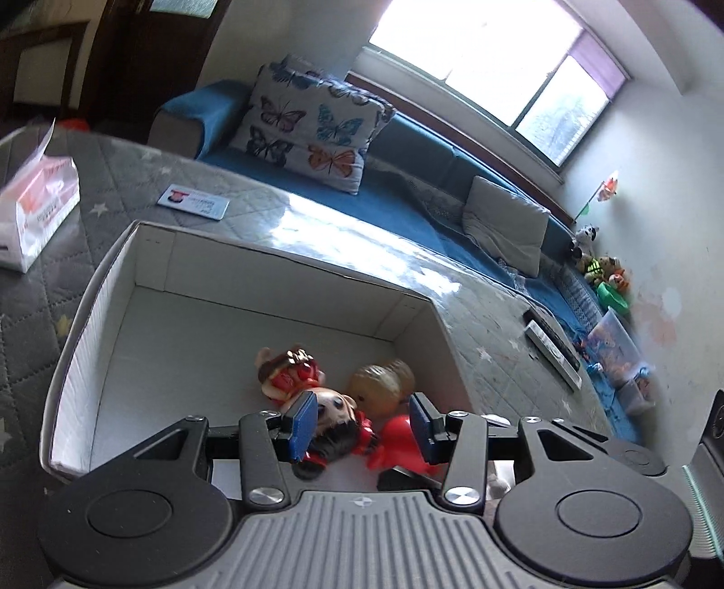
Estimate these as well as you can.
Input: What depth would a depth sensor at the camera report for pixel (618, 360)?
Output: 147 centimeters
Input: Could you estimate how far pixel (521, 280) is from the camera?
Output: 175 centimeters
Input: For my depth test, please say which of pixel (238, 263) and pixel (537, 206) is the farther object.
Output: pixel (537, 206)
